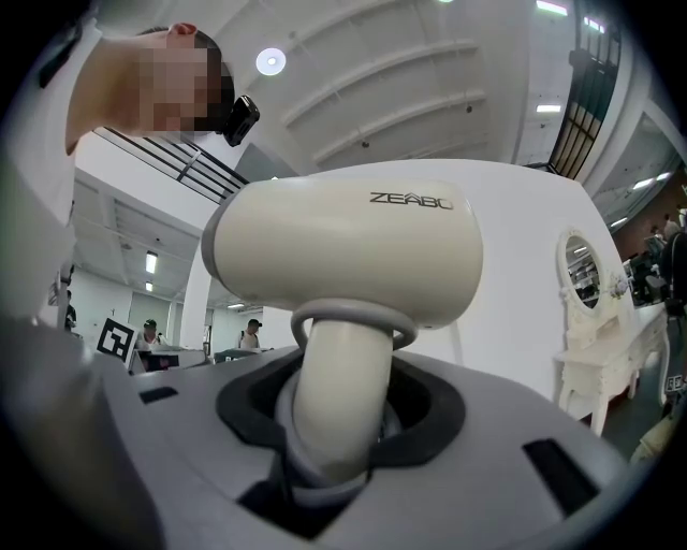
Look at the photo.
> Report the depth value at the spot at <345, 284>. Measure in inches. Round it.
Approx. 3 in.
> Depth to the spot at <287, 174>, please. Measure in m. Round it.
Approx. 3.71 m.
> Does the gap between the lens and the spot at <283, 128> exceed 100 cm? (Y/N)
Y.
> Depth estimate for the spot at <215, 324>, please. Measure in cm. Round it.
Approx. 551 cm.
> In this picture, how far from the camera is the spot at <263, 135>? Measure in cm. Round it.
Approx. 285 cm.
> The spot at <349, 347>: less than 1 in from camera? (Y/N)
N.
